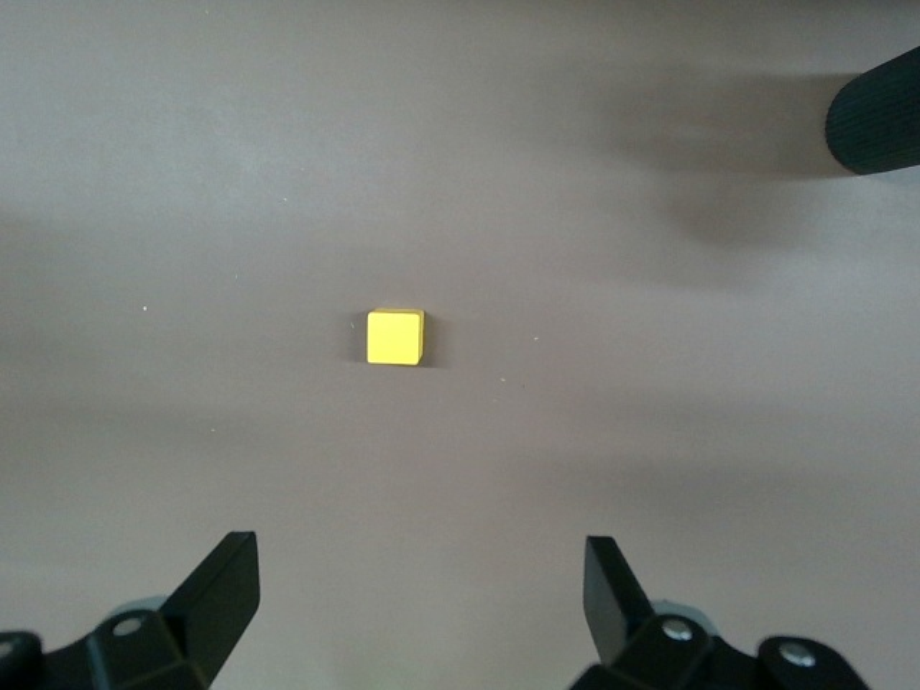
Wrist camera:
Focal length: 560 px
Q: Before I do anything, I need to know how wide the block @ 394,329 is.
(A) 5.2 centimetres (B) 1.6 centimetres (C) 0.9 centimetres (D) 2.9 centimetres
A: (A)
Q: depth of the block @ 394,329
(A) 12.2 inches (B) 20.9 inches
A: (B)
